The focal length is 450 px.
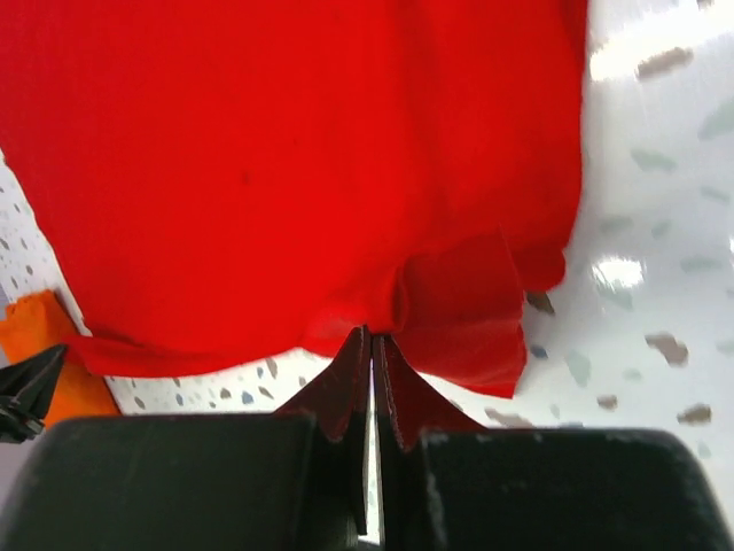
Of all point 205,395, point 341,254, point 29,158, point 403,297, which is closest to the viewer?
point 403,297

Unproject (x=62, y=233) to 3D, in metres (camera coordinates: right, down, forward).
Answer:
(-0.362, -0.057, 0.515)

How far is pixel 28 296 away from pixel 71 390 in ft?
0.458

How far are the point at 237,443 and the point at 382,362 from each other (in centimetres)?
7.9

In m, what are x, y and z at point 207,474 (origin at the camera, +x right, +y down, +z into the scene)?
(-0.012, 0.013, 0.031)

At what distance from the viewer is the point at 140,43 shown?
33.9 cm

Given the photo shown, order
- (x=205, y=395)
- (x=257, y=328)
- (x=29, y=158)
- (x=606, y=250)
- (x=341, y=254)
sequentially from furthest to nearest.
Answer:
1. (x=29, y=158)
2. (x=205, y=395)
3. (x=257, y=328)
4. (x=341, y=254)
5. (x=606, y=250)

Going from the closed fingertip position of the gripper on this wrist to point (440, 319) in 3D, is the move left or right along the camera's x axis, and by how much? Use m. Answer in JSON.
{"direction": "right", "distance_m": 0.026}

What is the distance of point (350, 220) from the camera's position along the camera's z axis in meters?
0.286

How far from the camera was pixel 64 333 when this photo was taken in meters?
0.567

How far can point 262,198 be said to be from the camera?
1.057 feet

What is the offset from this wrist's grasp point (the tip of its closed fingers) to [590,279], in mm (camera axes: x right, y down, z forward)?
(108, -19, 73)

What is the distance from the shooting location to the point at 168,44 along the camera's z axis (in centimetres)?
32.3

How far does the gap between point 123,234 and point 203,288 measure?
0.120m

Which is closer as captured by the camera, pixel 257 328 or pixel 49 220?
pixel 257 328

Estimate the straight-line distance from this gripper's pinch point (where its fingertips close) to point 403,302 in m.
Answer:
0.019

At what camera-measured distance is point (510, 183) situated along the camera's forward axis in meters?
0.225

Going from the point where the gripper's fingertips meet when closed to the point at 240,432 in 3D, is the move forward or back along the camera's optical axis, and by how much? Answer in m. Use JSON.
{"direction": "back", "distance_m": 0.116}

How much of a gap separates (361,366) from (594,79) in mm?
172

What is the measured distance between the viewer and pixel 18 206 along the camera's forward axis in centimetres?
56.1

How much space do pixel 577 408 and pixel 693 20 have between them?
187 mm

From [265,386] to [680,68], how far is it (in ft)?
1.171

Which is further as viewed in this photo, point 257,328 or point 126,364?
point 126,364

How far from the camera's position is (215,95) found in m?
0.315

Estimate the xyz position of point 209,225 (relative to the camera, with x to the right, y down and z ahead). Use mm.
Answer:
(-135, -46, 364)

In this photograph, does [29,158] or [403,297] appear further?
[29,158]

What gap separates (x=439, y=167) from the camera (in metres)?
0.244
